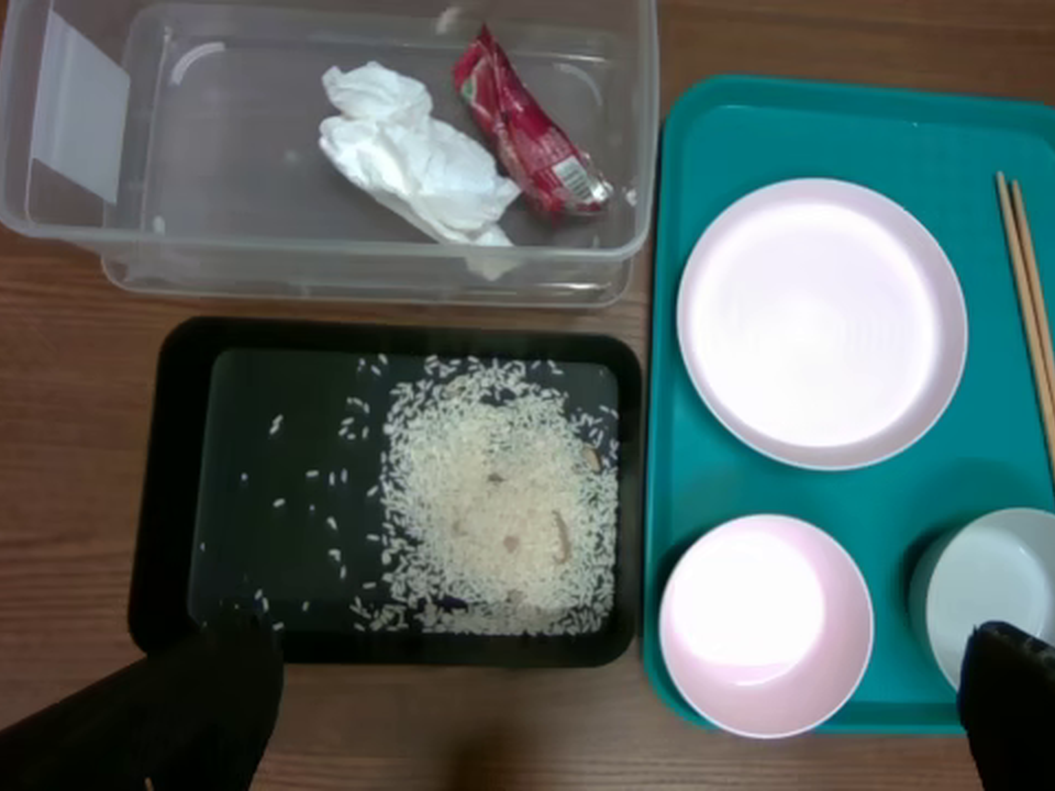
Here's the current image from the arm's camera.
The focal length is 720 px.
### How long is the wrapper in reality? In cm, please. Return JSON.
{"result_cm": 12.5}

